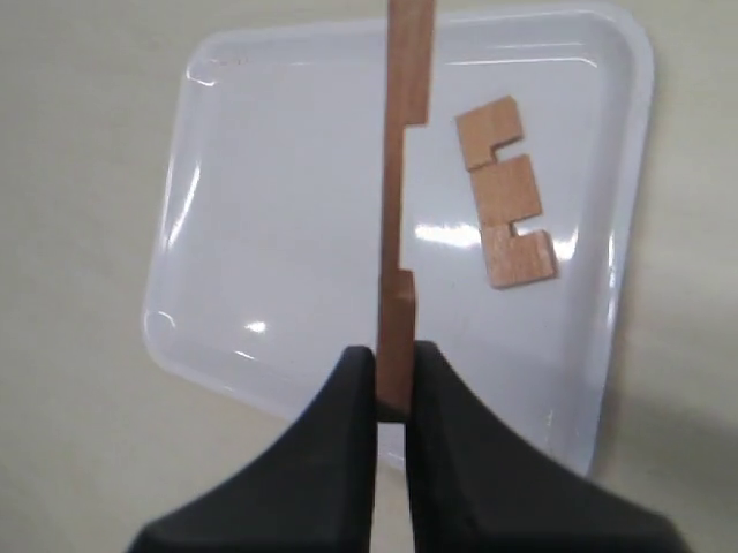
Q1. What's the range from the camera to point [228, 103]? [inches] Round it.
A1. The depth is 13 in.

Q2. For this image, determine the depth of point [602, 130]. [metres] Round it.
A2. Depth: 0.22 m.

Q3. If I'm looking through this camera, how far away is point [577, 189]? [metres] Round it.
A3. Around 0.22 m.

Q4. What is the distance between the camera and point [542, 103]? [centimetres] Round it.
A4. It's 23 cm away.

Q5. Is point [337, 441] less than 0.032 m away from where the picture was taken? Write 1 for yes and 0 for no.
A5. 0

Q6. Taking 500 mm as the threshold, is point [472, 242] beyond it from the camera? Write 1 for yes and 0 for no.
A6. 0

